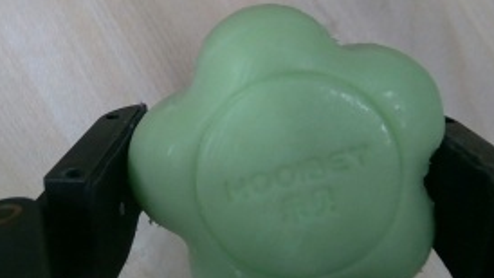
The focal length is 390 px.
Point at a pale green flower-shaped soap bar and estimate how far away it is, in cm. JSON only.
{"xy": [280, 154], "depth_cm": 6.8}
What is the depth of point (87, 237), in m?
0.07
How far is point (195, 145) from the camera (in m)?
0.07
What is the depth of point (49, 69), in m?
0.15
